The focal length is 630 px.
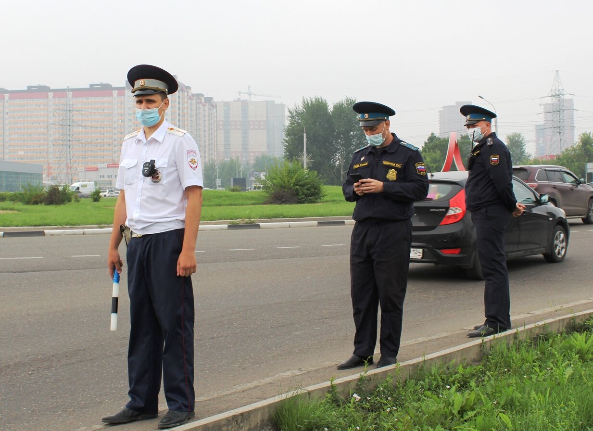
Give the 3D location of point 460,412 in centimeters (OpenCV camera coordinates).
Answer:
(92, 111, 353)

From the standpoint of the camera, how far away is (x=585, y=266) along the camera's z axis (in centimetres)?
1001

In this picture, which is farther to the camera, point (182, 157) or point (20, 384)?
point (20, 384)

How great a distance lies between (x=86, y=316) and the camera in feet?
21.6

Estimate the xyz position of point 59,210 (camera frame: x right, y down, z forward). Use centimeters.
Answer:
(-997, -21, 2644)

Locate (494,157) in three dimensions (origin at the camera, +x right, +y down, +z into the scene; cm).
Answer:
(171, -50, 541)

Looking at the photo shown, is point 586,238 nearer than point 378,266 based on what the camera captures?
No

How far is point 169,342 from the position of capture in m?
3.39

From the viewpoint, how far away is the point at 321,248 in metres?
12.4

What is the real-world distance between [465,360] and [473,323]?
1881 mm

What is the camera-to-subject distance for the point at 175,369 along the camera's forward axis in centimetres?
340

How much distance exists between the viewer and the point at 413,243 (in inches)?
344

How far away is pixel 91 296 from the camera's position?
25.1 feet

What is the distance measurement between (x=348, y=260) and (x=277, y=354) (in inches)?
222

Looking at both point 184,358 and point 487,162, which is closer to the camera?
point 184,358

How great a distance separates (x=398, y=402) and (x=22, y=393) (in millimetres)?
2539

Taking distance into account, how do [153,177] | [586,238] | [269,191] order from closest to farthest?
[153,177], [586,238], [269,191]

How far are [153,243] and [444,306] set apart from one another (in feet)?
15.1

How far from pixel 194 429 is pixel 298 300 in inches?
173

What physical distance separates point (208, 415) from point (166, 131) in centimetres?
160

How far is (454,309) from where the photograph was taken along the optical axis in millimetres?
6973

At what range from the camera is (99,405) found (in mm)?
4082

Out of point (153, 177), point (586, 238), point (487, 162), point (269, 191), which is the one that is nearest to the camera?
point (153, 177)
